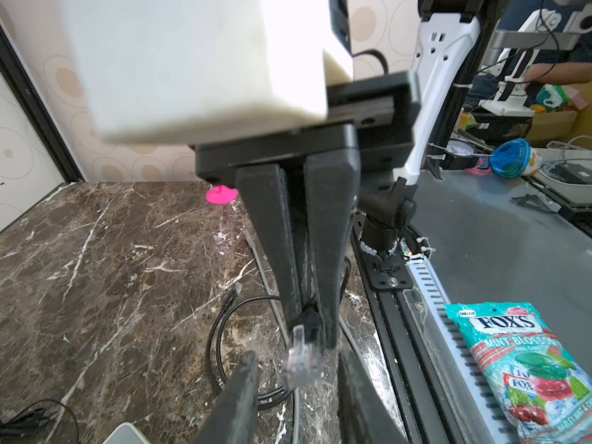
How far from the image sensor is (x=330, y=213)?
100mm

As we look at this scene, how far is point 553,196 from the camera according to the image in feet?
2.05

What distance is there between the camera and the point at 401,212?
389mm

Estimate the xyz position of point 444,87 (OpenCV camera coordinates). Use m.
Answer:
(0.193, -0.163, 0.321)

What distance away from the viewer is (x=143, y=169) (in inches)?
28.13

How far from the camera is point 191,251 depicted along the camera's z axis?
473mm

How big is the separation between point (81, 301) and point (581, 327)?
76.2 centimetres

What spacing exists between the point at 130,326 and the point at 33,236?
336 millimetres

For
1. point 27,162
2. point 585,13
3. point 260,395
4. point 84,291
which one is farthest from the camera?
point 27,162

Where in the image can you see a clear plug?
[301,361]

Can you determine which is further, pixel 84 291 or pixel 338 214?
pixel 84 291

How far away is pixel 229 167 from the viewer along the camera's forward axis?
0.348ft

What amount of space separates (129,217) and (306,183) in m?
0.58

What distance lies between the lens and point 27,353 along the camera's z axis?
0.33 m

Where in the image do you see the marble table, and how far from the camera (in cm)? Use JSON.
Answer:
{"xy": [61, 269], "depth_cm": 43.8}

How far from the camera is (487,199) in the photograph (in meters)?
0.61

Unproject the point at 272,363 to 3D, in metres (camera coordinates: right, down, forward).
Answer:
(-0.030, 0.173, 0.324)

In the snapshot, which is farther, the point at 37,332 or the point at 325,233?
the point at 37,332

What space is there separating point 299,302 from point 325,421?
9.80 inches
